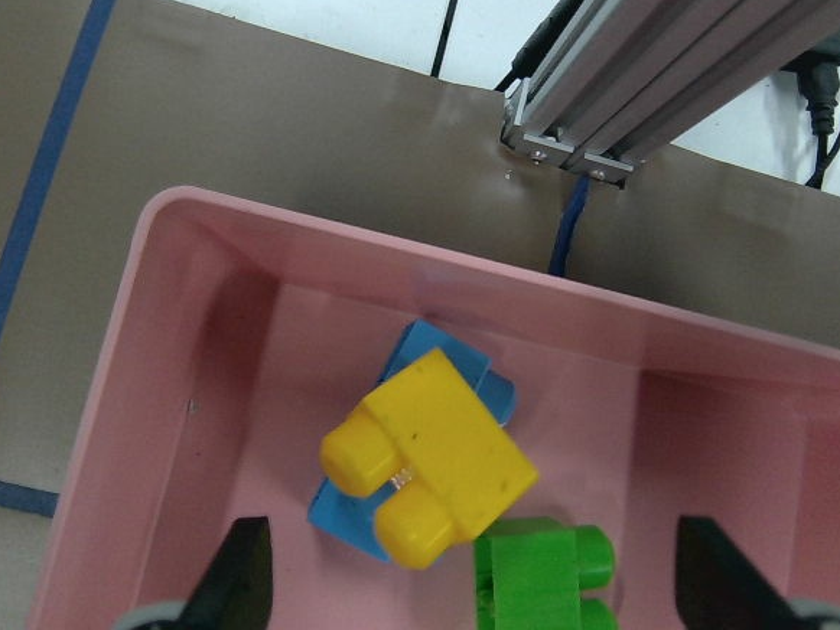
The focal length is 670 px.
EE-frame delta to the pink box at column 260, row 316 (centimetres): 9.1 left, 2.6 up, 15.6 forward
